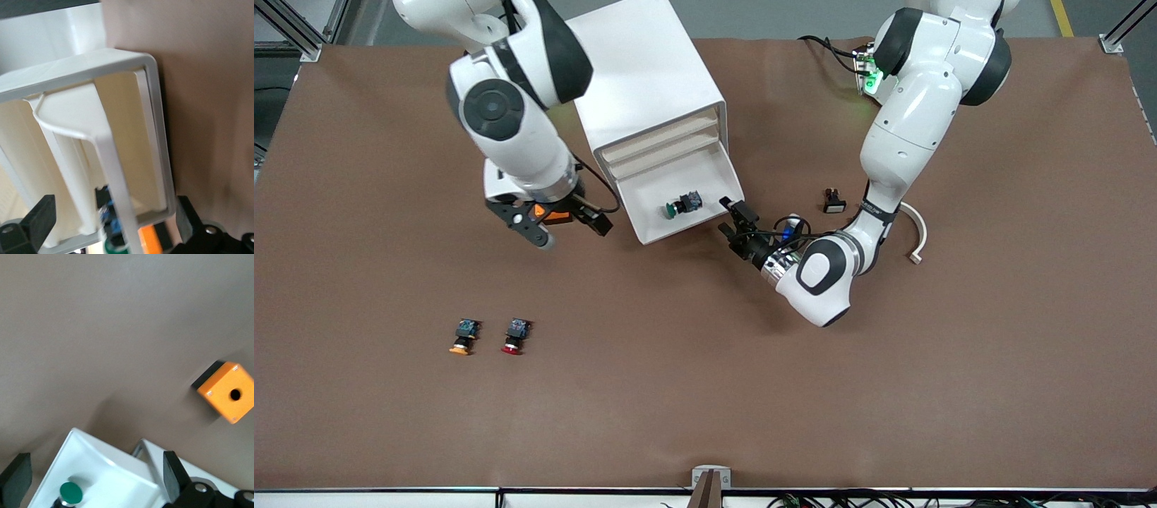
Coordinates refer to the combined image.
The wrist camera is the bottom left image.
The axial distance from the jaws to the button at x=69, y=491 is 162 mm.
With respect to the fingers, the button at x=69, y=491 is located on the left.
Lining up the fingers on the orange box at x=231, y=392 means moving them 212 mm right and 6 mm up.
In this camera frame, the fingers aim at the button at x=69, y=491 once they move down.
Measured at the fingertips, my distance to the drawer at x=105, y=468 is 215 mm.
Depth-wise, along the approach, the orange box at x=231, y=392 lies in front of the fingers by 207 mm.
